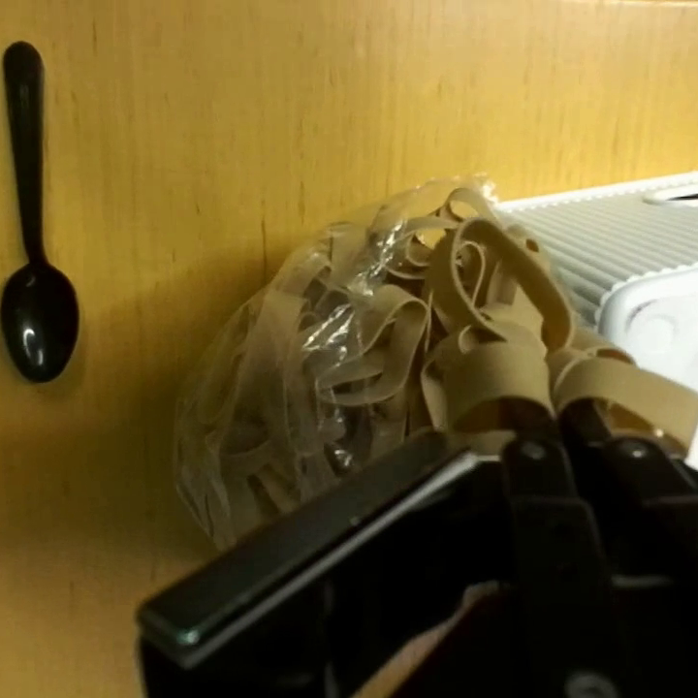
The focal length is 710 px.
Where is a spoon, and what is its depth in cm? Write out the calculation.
Position in the image: (39, 313)
Endpoints: (39, 54), (39, 382)
Size in pixels = 382 - 54 = 328 px
Real size ≈ 15.1 cm
Distance from the camera = focal length * real size / size in pixels = 710 * 15.1 / 328 = 32.7 cm
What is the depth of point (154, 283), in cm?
35.8
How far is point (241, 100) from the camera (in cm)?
34.2
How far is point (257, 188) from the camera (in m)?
0.35
